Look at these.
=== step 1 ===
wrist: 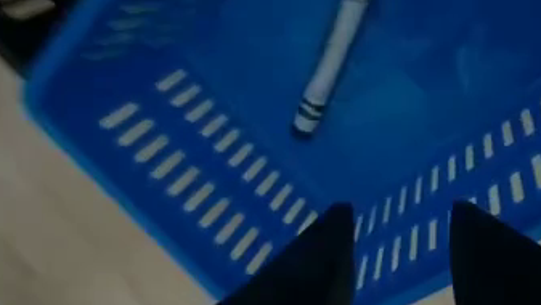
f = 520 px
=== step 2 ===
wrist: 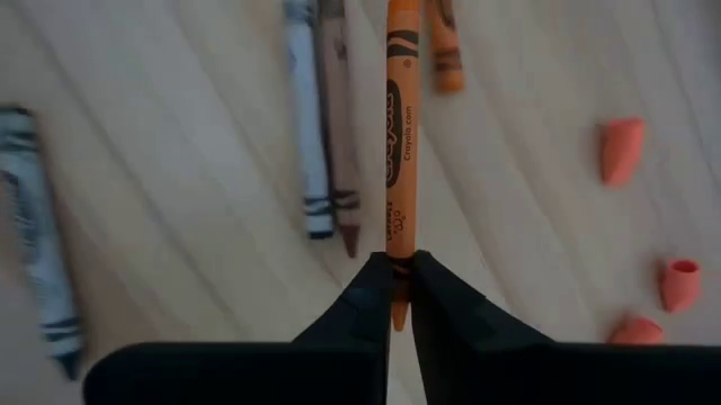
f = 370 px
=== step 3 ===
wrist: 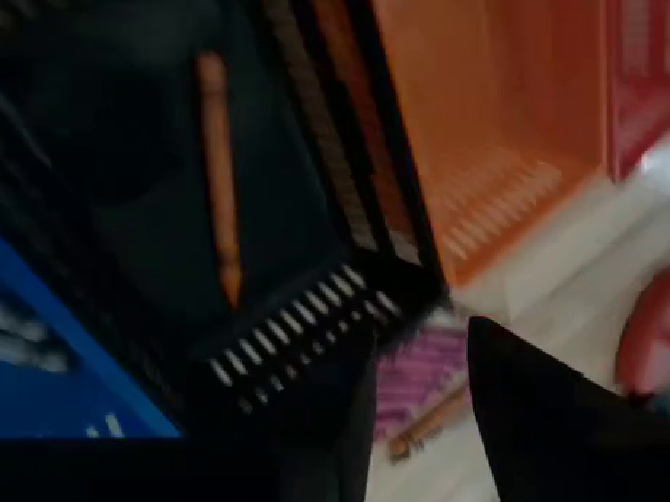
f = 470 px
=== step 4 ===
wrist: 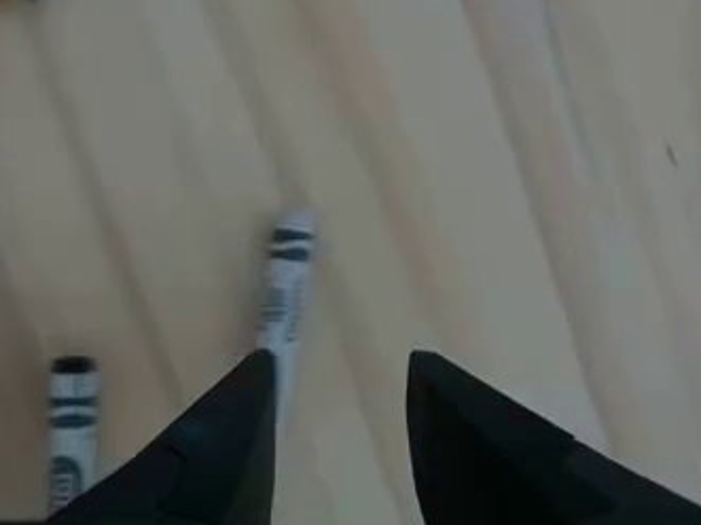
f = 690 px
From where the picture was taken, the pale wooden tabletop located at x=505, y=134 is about 16.4 cm away.
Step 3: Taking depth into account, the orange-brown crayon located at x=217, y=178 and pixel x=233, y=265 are 3.6 cm apart.
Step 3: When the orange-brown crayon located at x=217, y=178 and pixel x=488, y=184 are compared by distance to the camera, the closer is the orange-brown crayon located at x=217, y=178.
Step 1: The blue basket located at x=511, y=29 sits 14.5 cm from the camera.
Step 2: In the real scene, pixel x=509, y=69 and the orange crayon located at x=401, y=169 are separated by 6.6 cm, point to point.
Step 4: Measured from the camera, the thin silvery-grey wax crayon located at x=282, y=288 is 15.0 cm away.
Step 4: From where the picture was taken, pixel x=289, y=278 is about 15.1 cm away.
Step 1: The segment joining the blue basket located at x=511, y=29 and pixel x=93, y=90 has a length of 12.5 cm.
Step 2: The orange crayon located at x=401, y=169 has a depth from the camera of 9.6 cm.
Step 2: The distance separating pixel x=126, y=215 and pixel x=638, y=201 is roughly 18.7 cm.
